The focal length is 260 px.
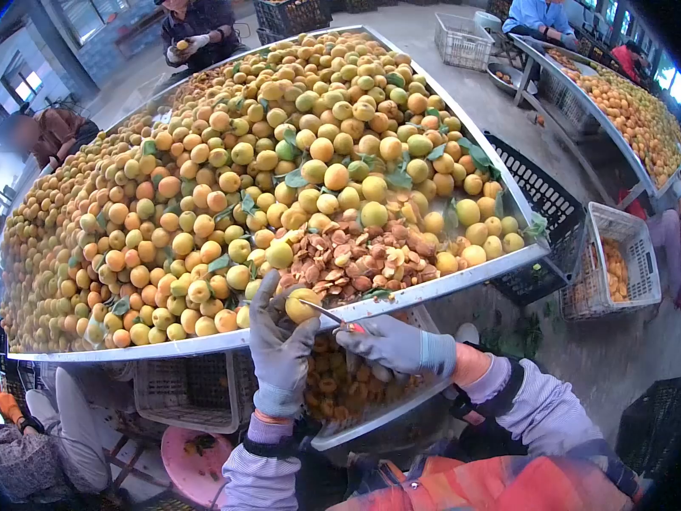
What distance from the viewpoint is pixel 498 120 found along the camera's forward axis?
1.278 meters

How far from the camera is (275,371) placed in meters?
0.255

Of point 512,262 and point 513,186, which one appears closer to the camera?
point 512,262

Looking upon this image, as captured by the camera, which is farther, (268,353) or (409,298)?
(409,298)

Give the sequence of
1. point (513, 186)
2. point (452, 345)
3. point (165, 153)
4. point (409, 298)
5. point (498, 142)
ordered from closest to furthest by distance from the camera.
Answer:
point (452, 345) → point (409, 298) → point (513, 186) → point (165, 153) → point (498, 142)

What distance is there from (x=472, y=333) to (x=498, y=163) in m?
0.542

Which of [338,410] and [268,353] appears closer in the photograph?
[268,353]

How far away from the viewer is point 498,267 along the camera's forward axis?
0.363 metres

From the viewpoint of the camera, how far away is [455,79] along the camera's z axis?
140.8cm

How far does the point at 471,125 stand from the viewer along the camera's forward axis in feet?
1.619

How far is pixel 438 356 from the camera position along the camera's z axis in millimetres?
251

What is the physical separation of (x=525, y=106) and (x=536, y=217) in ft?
5.316

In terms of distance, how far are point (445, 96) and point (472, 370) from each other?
0.600m

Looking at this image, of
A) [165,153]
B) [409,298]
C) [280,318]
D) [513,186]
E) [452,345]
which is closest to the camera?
[452,345]

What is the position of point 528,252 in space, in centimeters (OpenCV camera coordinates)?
(32.7, -0.5, 36.9)

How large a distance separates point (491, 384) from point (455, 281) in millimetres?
165

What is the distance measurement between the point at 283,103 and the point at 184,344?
1.805 feet

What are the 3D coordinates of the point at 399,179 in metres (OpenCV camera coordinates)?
(0.105, -0.133, 0.441)

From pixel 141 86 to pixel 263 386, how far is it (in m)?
2.372

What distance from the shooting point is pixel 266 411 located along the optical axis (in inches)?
9.78

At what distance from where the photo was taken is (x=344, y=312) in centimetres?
36.0

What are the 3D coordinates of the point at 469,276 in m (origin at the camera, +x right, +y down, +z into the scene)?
(0.196, 0.031, 0.363)

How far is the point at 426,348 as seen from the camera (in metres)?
0.257
